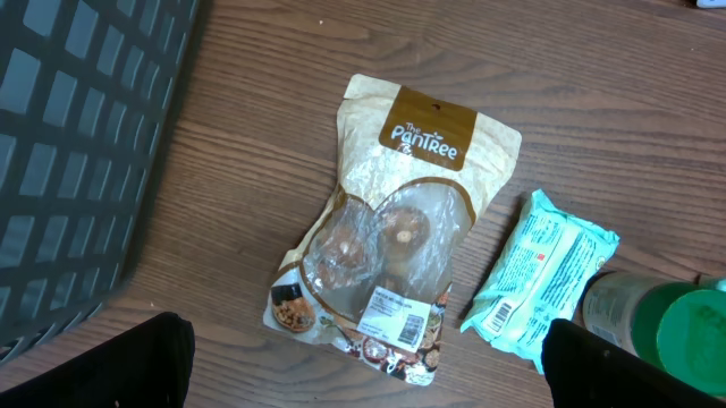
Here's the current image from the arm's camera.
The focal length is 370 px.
When the teal wrapper is moved over to the grey basket seen at (92,51), does it end up farther from the camera or closer to it? Closer.
Direction in the image for moving the green-lidded jar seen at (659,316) to the teal wrapper? Answer up or down. Up.
Would moving the gripper ahead by 4.7 cm carry its fingertips past the green-lidded jar? (yes/no) No.
